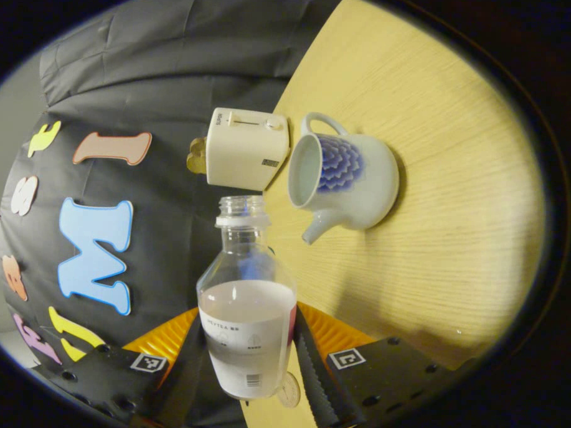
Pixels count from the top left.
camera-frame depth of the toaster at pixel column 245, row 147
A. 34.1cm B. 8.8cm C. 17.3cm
A
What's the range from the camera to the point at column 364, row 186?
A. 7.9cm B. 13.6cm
B
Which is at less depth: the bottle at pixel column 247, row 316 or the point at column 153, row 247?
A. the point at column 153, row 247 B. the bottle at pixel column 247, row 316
B
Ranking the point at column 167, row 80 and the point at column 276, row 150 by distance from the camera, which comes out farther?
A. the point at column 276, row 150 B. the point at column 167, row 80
B
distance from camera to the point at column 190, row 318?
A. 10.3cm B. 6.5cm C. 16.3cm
A
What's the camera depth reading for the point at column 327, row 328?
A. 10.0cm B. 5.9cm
A
